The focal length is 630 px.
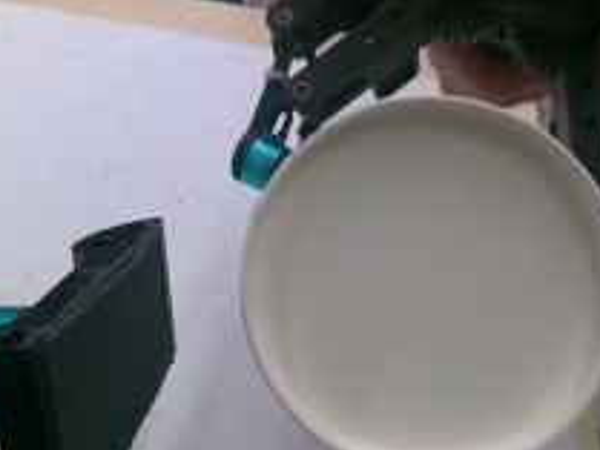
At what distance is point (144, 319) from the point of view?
0.308ft

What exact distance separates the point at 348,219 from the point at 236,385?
15.8cm

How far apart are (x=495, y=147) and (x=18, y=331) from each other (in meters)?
0.078

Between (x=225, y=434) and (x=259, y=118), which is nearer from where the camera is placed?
(x=259, y=118)

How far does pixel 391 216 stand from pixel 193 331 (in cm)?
17.8

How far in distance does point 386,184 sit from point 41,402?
0.062m

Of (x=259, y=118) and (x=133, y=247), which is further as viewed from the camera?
(x=259, y=118)

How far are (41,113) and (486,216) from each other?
34.1 cm

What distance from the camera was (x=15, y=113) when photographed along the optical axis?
381mm

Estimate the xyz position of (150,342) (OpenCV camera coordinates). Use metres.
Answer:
(-0.022, 0.018, 0.096)

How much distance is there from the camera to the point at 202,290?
282 mm

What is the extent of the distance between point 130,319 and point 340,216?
1.46 inches

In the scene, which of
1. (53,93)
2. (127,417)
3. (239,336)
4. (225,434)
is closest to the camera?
(127,417)

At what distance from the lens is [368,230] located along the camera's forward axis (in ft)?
0.340

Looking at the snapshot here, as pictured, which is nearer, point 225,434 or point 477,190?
point 477,190

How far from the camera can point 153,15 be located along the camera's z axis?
0.531 m

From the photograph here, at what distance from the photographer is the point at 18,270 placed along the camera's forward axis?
285 millimetres

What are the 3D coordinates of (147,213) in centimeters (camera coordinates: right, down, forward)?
(-7.6, -0.5, 32.1)

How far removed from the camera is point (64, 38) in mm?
462

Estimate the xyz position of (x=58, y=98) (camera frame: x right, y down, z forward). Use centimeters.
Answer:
(-14.7, -7.7, 39.8)

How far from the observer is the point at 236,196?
1.105 ft

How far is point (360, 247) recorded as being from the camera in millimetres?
103

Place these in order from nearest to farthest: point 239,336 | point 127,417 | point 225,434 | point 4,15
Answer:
point 127,417 → point 225,434 → point 239,336 → point 4,15
